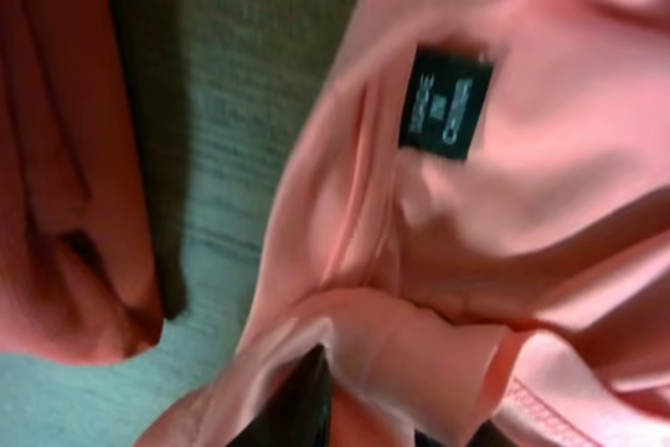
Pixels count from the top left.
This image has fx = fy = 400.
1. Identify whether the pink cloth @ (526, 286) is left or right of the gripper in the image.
Right, I think.
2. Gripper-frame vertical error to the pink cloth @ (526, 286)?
The pink cloth @ (526, 286) is 2.6 cm up.
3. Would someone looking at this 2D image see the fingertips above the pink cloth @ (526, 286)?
No.
